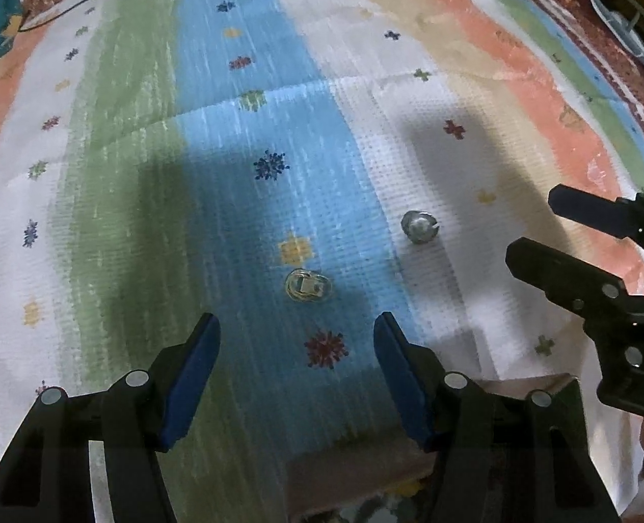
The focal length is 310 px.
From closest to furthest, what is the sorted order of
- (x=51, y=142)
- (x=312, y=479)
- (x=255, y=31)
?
(x=312, y=479) → (x=51, y=142) → (x=255, y=31)

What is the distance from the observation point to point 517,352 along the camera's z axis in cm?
17.1

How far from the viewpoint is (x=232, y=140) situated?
195 mm

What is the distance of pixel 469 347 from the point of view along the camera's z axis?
172 mm

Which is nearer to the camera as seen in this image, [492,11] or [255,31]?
[255,31]

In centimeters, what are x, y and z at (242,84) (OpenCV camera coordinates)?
(-6.0, -13.7, 20.9)

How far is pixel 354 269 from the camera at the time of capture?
7.04 inches

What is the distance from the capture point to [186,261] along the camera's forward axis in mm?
168

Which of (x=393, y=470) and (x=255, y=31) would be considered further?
(x=255, y=31)

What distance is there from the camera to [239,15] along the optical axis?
23.9 centimetres

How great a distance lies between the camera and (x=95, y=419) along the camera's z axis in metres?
0.059

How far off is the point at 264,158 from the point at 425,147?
113 mm

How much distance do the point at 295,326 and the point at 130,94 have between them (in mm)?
230

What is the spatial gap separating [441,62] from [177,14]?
28.5cm

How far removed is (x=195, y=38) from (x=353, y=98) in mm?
169

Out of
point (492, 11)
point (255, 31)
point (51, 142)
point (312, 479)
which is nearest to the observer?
point (312, 479)

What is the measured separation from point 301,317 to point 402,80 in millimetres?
202

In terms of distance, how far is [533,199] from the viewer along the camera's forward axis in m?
0.205

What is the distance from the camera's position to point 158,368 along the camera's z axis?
7.9 centimetres

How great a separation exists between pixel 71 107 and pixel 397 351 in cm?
31.5

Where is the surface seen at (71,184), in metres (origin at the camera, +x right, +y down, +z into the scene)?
(-0.183, -0.055, 0.170)

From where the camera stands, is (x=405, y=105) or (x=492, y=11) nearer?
(x=405, y=105)

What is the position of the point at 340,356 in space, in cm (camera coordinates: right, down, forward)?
(1.0, 5.1, 16.4)
